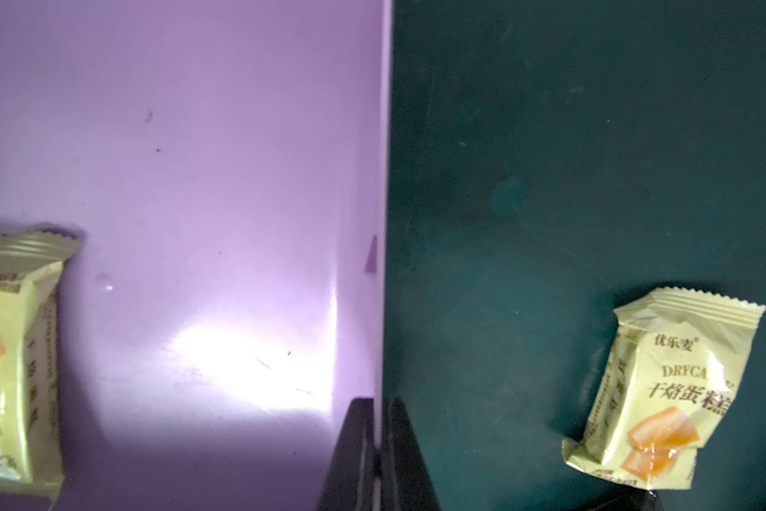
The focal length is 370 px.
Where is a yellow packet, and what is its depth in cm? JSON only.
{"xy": [665, 393], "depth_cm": 14.5}
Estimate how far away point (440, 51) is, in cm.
13.2
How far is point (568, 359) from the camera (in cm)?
15.7
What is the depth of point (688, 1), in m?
0.13
